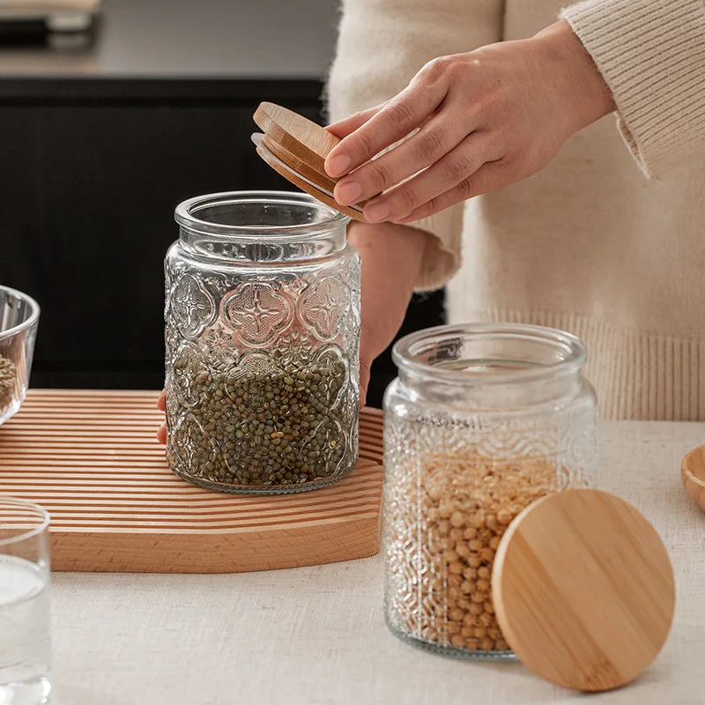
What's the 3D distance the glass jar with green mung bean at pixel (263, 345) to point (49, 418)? 19.7 cm or so.
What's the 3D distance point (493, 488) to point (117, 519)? 22.9 cm or so.
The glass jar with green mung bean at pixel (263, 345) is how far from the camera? Its depth is about 93.8 cm.
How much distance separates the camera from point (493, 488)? 78.8 cm, roughly.
